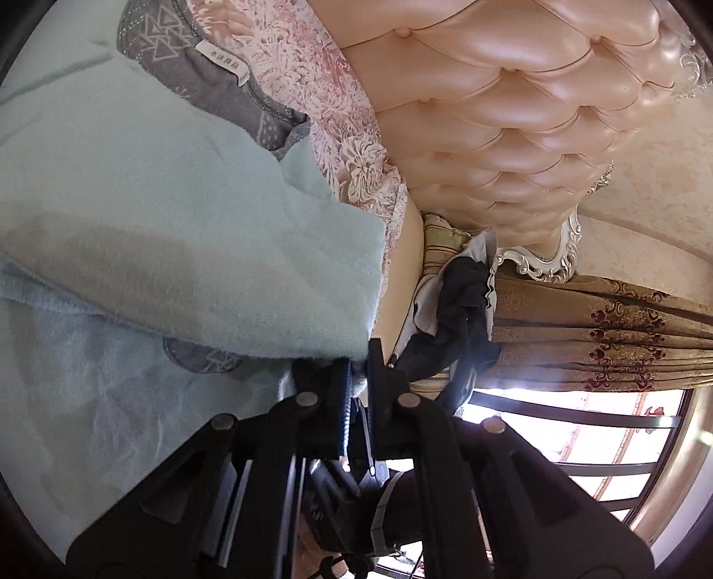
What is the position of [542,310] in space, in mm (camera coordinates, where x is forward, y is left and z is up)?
(968, -765, -102)

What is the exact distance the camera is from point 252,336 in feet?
0.328

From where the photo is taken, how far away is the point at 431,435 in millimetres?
61

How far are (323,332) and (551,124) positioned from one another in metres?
0.451

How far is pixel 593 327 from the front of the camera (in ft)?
2.772

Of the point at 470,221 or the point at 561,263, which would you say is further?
the point at 561,263

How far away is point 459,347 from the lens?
62.2 centimetres

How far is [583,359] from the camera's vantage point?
83.5 centimetres

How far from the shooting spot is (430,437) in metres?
0.061

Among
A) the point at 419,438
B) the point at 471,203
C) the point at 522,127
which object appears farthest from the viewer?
the point at 471,203

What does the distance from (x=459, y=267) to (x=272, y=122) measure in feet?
1.894

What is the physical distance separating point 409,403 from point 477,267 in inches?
25.60

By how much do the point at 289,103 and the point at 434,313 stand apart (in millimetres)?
557

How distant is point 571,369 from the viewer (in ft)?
2.801

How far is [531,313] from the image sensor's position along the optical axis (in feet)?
3.239

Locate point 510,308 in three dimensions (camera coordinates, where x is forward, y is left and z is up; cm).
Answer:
(102.9, -63.5, -9.7)

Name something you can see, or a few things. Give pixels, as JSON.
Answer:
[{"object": "barred window", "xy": [601, 437]}, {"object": "brown patterned curtain", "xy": [601, 321]}, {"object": "fluffy light blue garment", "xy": [156, 200]}]

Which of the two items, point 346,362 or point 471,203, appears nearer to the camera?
point 346,362
